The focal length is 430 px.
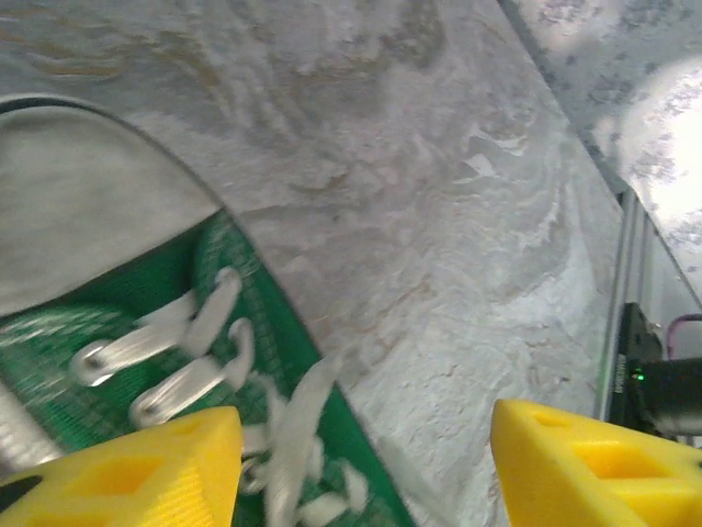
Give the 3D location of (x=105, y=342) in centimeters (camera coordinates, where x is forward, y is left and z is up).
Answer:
(10.5, 6.2, -1.9)

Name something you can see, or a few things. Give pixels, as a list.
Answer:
- loose lace [296, 412]
- laces [184, 388]

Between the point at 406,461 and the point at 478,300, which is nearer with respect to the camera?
the point at 406,461

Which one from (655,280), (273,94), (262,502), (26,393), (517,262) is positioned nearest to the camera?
(26,393)

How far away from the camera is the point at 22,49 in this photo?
0.490 feet

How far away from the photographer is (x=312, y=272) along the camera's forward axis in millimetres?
202

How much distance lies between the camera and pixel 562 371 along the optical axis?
324mm

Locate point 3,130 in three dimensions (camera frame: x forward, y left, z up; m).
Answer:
(0.104, 0.086, 0.033)

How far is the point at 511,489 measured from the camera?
0.275 feet

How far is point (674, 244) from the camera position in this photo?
59.6cm

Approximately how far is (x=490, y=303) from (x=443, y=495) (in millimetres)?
125

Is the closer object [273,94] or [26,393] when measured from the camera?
[26,393]

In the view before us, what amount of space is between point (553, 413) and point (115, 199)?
0.118 meters

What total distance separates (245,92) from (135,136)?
0.298 ft

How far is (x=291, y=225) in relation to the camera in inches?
7.96

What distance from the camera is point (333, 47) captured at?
0.852 ft

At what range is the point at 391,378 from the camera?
0.214 meters

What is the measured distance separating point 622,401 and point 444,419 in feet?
0.720
